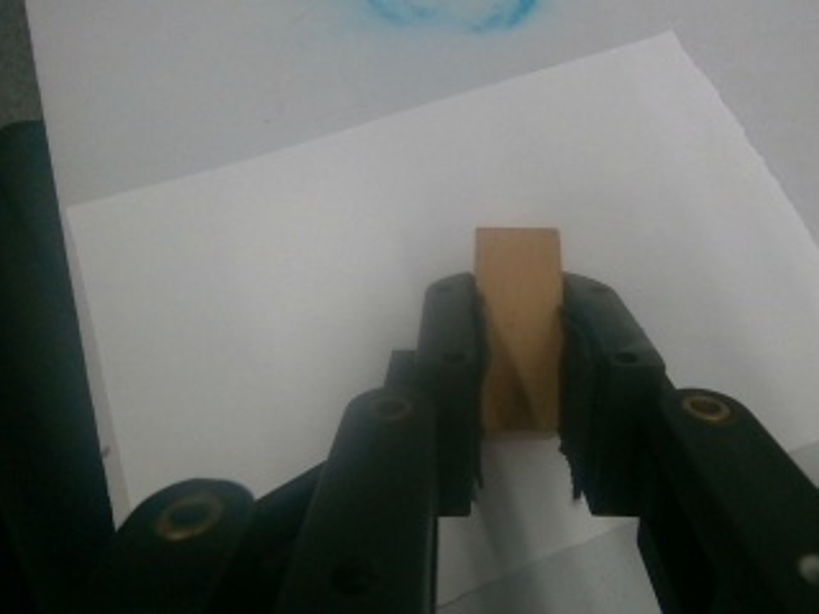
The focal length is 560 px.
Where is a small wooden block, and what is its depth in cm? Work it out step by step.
Location: (518, 251)
Edge pixels: (519, 228), (519, 428)
Size in pixels = 428 − 228 = 200 px
Actual size ≈ 3.4 cm
Distance = focal length × actual size ÷ size in pixels = 560 × 3.4 ÷ 200 = 9.5 cm
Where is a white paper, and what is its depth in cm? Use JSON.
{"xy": [262, 262], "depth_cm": 11.9}
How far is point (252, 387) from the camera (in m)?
0.11
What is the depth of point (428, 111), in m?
0.13
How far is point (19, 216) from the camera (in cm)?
13.5
